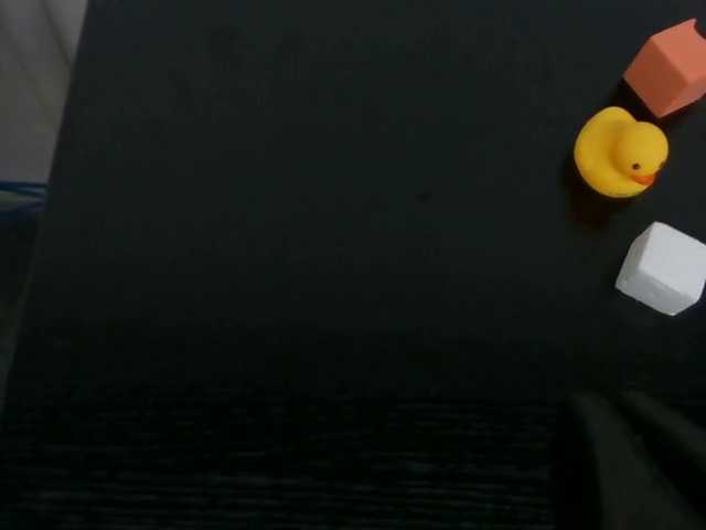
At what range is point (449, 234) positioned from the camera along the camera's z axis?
0.411 metres

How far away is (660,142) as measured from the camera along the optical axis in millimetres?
409

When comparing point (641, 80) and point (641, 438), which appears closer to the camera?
point (641, 438)

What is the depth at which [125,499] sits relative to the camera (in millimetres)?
325

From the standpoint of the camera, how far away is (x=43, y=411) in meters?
0.338

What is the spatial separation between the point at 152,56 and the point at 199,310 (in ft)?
0.595

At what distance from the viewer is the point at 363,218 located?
1.343 ft

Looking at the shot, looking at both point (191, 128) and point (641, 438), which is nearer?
point (641, 438)

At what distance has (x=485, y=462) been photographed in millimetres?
353

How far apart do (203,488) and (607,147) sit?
311 millimetres

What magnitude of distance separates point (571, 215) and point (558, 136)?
0.061 meters

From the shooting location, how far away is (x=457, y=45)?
0.475 m

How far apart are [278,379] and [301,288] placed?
0.056 metres

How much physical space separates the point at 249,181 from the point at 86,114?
109mm

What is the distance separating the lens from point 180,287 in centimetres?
37.7

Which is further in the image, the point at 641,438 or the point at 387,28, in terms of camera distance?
the point at 387,28

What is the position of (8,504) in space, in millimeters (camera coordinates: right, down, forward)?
(-164, 110, 319)

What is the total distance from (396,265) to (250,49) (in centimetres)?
18.2

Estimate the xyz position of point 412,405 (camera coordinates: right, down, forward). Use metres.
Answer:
(0.030, 0.072, 0.361)

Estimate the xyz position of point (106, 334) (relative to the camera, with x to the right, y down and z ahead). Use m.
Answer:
(-0.133, 0.033, 0.360)

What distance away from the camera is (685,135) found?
46.5cm
